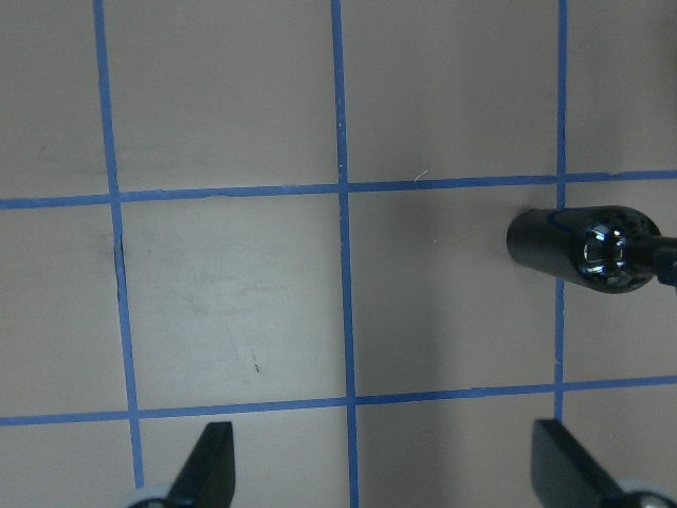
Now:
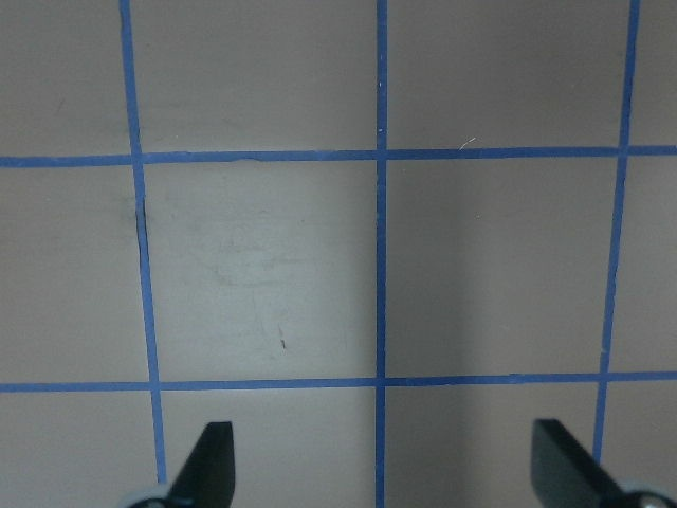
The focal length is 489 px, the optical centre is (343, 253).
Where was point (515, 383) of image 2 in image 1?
[477, 397]
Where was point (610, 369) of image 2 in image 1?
[565, 380]
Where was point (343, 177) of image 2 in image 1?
[308, 209]
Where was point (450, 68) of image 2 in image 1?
[402, 109]
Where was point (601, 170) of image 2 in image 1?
[543, 196]
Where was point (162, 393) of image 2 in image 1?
[141, 421]
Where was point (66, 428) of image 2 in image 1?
[45, 460]
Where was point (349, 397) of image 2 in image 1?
[322, 417]
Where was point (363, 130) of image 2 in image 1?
[325, 166]
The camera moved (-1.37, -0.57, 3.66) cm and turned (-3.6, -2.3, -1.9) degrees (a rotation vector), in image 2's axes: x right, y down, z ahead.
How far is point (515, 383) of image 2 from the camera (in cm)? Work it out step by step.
In image 1: (477, 397)
Lens distortion: small
With the camera's turn undone = (477, 397) rotated by (3.6, 2.3, 1.9) degrees = (492, 370)
Disparity in x = 492 - 515 = -23 px
Pixels from centre = 492 - 343 = 149 px
Depth = (focal length · move right - pixels from centre · move ahead) / disparity = (489 · (-1.37) - 149 · 3.66) / (-23) = (-669.93 - 545.34) / (-23) = -1215.27 / (-23) = 52.8 cm
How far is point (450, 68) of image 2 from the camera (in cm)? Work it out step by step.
In image 1: (402, 109)
Lens distortion: small
With the camera's turn undone = (402, 109) rotated by (3.6, 2.3, 1.9) degrees = (429, 76)
Disparity in x = 429 - 450 = -21 px
Pixels from centre = 429 - 343 = 86 px
Depth = (focal length · move right - pixels from centre · move ahead) / disparity = (489 · (-1.37) - 86 · 3.66) / (-21) = (-669.93 - 314.76) / (-21) = -984.69 / (-21) = 46.9 cm
